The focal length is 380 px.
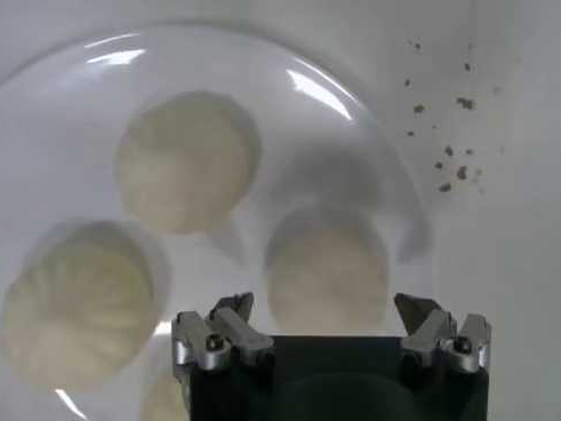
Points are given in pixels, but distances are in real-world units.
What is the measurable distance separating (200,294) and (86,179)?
0.103 metres

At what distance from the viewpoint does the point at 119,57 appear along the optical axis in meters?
0.238

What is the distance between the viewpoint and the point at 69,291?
24.4 centimetres

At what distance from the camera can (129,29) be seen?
0.839ft

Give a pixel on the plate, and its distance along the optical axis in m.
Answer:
[315, 120], 0.253 m

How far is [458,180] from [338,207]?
99mm

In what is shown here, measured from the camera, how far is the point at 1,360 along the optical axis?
0.782ft

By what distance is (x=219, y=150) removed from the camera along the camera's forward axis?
0.254 meters

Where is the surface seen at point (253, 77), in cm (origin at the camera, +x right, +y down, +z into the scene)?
(-1.8, -8.8, 24.9)

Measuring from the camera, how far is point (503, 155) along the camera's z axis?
282mm

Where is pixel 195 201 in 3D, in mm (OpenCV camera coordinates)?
(-56, -6, 254)

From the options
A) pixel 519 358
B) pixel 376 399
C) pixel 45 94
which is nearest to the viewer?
pixel 376 399

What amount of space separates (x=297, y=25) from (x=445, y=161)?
0.148 m

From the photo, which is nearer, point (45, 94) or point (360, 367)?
point (360, 367)

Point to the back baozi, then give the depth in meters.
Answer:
[327,268], 0.262 meters

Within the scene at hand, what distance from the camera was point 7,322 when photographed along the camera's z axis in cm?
23.9

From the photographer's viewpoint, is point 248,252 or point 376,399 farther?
point 248,252

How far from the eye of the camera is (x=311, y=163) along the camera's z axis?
0.257 meters

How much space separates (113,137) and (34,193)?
5.8 centimetres
